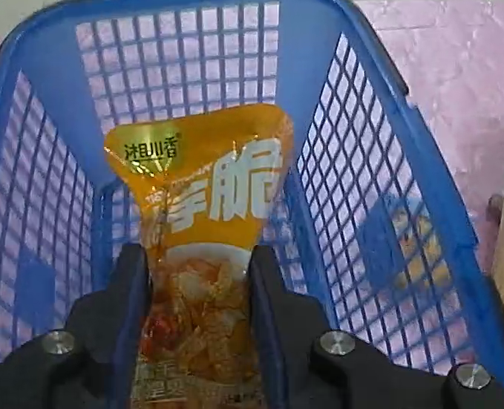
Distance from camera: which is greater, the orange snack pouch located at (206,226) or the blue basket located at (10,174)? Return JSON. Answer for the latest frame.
{"answer": "blue basket"}
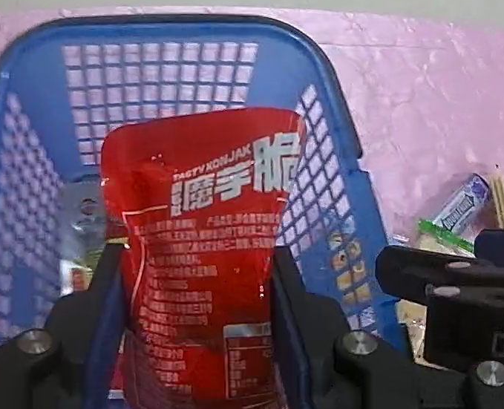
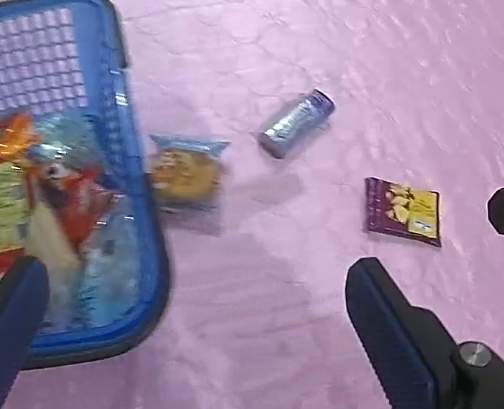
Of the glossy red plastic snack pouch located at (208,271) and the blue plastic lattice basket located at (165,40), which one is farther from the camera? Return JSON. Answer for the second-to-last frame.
{"answer": "blue plastic lattice basket"}
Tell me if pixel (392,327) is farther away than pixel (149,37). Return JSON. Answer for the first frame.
{"answer": false}
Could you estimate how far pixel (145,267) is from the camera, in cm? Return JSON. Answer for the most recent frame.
{"answer_cm": 22.1}
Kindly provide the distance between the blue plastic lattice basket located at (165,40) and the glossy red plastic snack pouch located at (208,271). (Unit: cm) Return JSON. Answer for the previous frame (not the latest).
{"answer_cm": 17.1}
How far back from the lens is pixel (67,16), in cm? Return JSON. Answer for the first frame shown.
{"answer_cm": 20.1}
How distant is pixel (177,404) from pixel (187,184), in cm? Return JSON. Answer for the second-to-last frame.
{"answer_cm": 5.1}
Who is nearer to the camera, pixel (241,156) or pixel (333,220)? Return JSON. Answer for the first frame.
{"answer": "pixel (241,156)"}
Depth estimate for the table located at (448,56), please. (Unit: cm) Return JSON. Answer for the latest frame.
{"answer_cm": 49.8}
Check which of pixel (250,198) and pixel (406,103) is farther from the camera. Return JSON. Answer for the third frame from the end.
{"answer": "pixel (406,103)"}
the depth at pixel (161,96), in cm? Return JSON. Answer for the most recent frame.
{"answer_cm": 41.5}
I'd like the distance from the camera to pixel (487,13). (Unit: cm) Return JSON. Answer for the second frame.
{"answer_cm": 126.2}
